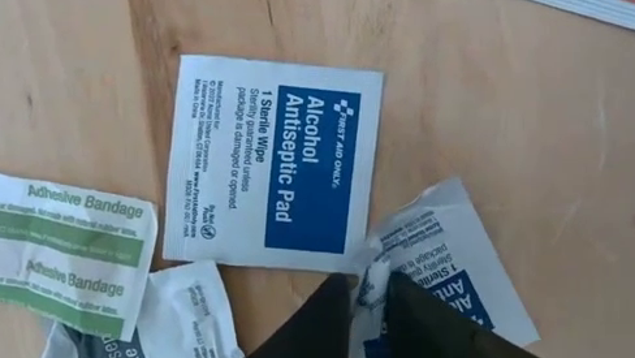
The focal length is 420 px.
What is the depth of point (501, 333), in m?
0.109
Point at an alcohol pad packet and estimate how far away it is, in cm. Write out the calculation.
Location: (273, 132)
Opposite edges: (262, 265), (281, 63)
Apparent size = √((281 - 262)² + (265 - 63)²) = 203 px
Real size ≈ 5.0 cm
Depth = focal length · real size / apparent size = 420 · 5.0 / 203 = 10.3 cm
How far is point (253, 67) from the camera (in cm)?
10.0
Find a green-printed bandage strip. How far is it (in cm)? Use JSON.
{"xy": [98, 245], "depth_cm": 10.7}
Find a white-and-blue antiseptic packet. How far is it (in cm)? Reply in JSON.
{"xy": [430, 244], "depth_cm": 10.5}
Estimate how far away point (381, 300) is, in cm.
10.2
